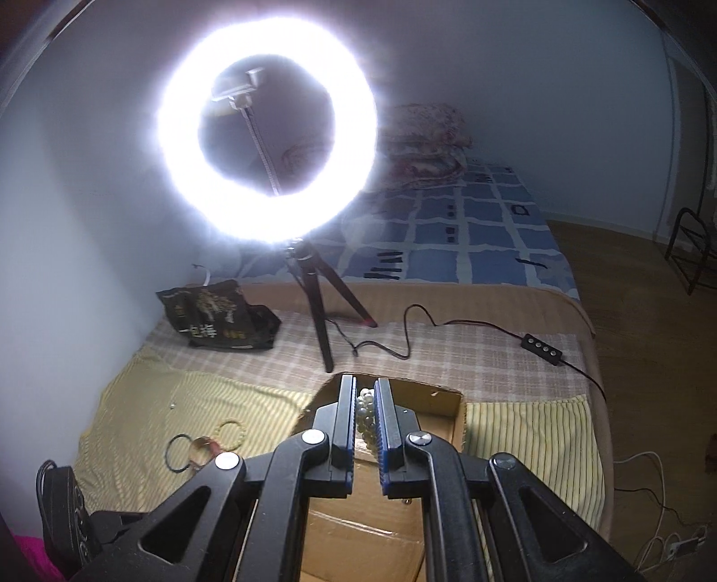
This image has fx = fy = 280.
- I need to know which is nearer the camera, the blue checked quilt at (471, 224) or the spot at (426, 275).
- The spot at (426, 275).
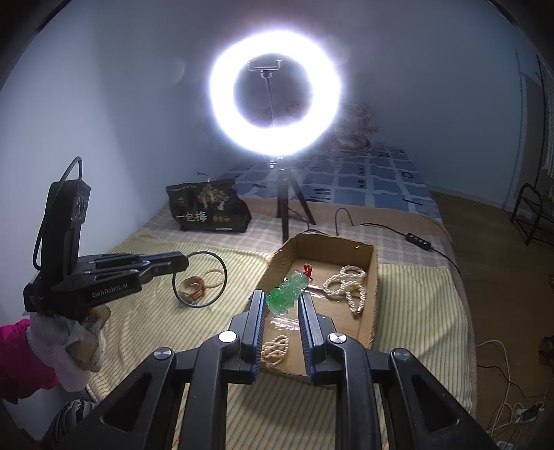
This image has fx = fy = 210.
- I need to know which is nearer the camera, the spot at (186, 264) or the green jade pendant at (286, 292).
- The green jade pendant at (286, 292).
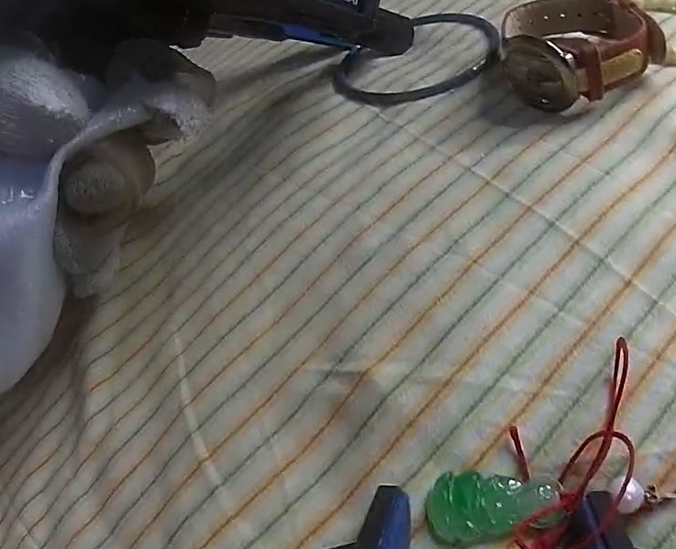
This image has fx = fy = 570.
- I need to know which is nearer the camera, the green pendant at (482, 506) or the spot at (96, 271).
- The green pendant at (482, 506).
